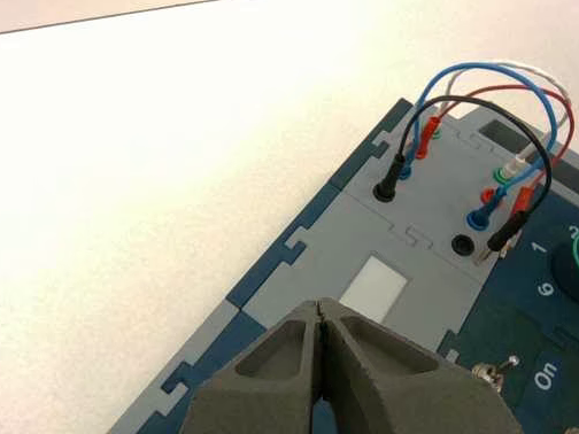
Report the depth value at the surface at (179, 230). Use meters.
0.367 meters.
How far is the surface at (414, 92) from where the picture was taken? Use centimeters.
48.9 centimeters.
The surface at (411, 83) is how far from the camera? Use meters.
0.497 meters.
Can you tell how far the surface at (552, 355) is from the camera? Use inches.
10.6 inches.
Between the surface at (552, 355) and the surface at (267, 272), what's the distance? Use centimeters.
16.2 centimeters.
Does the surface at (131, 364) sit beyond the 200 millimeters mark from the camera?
Yep.
